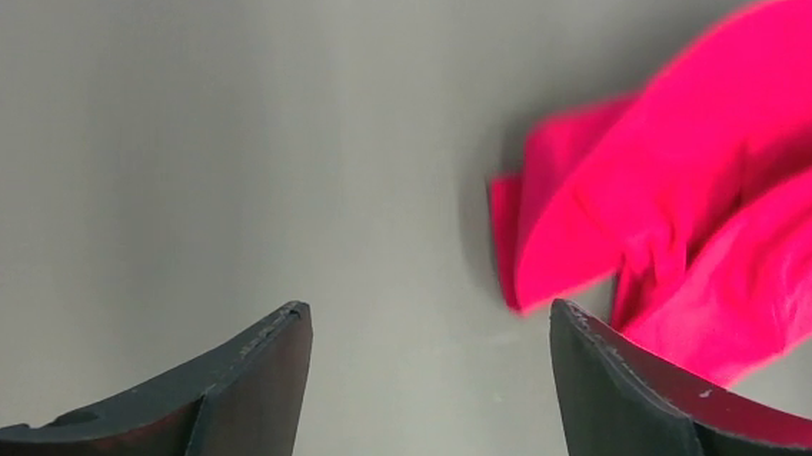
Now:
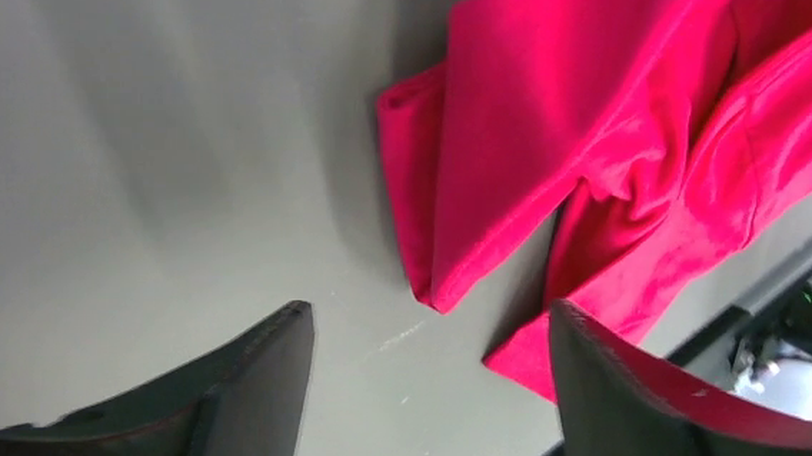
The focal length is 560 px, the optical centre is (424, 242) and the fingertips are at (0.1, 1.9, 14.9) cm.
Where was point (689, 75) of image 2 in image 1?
[695, 200]
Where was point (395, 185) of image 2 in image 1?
[497, 233]
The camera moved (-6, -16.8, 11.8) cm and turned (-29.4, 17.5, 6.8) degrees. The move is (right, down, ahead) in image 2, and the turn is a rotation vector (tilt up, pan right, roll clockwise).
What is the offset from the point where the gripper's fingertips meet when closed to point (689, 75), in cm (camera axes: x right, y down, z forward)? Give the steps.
Match in image 1: (695, 200)
Lens distortion: small
Without the rotation = (695, 200) rotated by (29.4, -17.5, -6.8) degrees = (510, -138)
Shift in y = -138 − 75 = -213 px
Pixels from centre = -138 − 242 = -380 px
Depth = (focal length × move down − pixels from centre × move ahead) / shift = (560 × (-16.8) − (-380) × 11.8) / (-213) = (-9408 − (-4484)) / (-213) = -4924 / (-213) = 23.1 cm
Right of the camera = (x − centre x) × depth / focal length = (689 − 424) × 23.1 / 560 = 10.9 cm
Down from the camera = (y − centre y) × depth / focal length = (75 − 242) × 23.1 / 560 = -6.9 cm
Offset = (right, down, depth) − fingertips = (10.9, -6.9, 23.1) − (0.1, 1.9, 14.9) = (10.8, -8.8, 8.2) cm
Would the fingertips close on that exact spot? no
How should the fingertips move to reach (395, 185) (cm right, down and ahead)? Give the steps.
Match in image 1: (497, 233)
Lens distortion: small
Without the rotation = (497, 233) rotated by (29.4, -17.5, -6.8) degrees = (297, -88)
Shift in y = -88 − 185 = -273 px
Pixels from centre = -88 − 242 = -330 px
Depth = (focal length × move down − pixels from centre × move ahead) / shift = (560 × (-16.8) − (-330) × 11.8) / (-273) = (-9408 − (-3894)) / (-273) = -5514 / (-273) = 20.2 cm
Right of the camera = (x − centre x) × depth / focal length = (395 − 424) × 20.2 / 560 = -1.0 cm
Down from the camera = (y − centre y) × depth / focal length = (185 − 242) × 20.2 / 560 = -2.1 cm
Offset = (right, down, depth) − fingertips = (-1.0, -2.1, 20.2) − (0.1, 1.9, 14.9) = (-1.1, -4.0, 5.3) cm
Would the fingertips close on that exact spot? no
